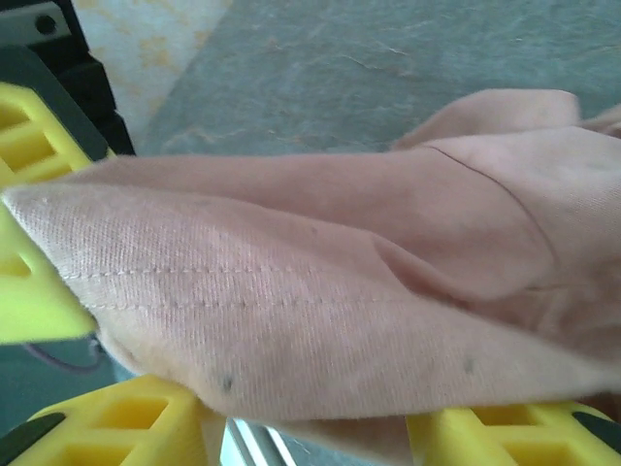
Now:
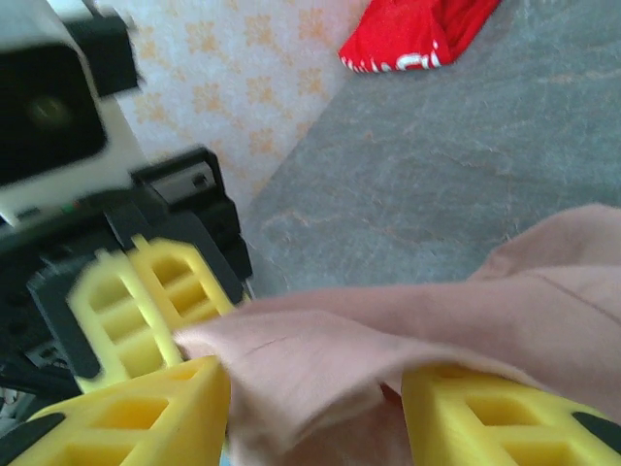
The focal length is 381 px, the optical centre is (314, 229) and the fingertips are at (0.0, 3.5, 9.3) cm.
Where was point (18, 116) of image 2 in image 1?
out of view
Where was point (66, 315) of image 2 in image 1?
out of view
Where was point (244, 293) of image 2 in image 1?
[109, 149]
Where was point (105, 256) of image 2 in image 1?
out of view
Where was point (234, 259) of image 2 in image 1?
[108, 133]
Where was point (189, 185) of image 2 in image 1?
[30, 29]
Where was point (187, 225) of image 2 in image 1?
[23, 65]
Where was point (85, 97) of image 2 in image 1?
out of view
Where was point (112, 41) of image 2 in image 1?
out of view
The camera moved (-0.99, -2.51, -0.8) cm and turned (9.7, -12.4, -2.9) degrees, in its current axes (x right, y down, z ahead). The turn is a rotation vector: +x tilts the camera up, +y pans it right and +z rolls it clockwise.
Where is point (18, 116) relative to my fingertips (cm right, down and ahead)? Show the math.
Match in image 1: out of view, so can't triangulate
Depth ≈ 9.5 cm
Right of the camera = (x - centre x) * depth / focal length = (18 - 314) * 9.5 / 381 = -7.4 cm
Down from the camera = (y - centre y) * depth / focal length = (116 - 229) * 9.5 / 381 = -2.8 cm
Offset = (right, down, depth) - fingertips = (-7.4, -2.8, 9.5) - (0.0, 3.5, 9.3) = (-7.4, -6.3, 0.2) cm
Between the fingers? no
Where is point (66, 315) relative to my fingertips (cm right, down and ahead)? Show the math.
Match in image 1: out of view, so can't triangulate
Depth ≈ 10.3 cm
Right of the camera = (x - centre x) * depth / focal length = (66 - 314) * 10.3 / 381 = -6.7 cm
Down from the camera = (y - centre y) * depth / focal length = (315 - 229) * 10.3 / 381 = 2.3 cm
Offset = (right, down, depth) - fingertips = (-6.7, 2.3, 10.3) - (0.0, 3.5, 9.3) = (-6.7, -1.2, 1.0) cm
Between the fingers? no
